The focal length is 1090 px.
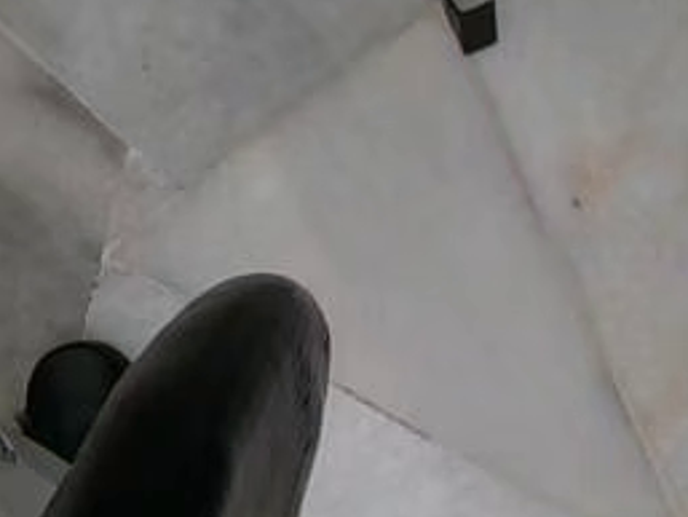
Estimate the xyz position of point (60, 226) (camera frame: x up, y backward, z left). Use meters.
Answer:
(0.017, -0.623, 0.159)

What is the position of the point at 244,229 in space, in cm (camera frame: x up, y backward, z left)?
(1.6, -63.0, 5.6)

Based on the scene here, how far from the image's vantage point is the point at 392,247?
63.7 cm

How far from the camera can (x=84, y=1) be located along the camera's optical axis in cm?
62.1

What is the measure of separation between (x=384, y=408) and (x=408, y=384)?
2.0 centimetres

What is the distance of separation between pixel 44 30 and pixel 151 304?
0.529 feet

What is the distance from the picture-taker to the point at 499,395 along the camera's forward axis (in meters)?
0.64

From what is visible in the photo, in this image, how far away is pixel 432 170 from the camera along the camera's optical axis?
63.7 centimetres

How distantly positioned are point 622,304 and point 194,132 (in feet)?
0.89

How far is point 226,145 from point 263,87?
0.04 m

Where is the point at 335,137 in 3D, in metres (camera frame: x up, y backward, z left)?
(0.068, -0.632, 0.003)

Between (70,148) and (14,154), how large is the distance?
1.22 inches

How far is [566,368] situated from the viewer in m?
0.65

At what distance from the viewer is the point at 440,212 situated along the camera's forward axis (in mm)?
638

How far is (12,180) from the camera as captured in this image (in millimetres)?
621

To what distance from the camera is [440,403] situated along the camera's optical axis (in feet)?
2.10

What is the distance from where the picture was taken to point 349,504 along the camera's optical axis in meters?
0.64

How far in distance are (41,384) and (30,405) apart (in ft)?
0.05
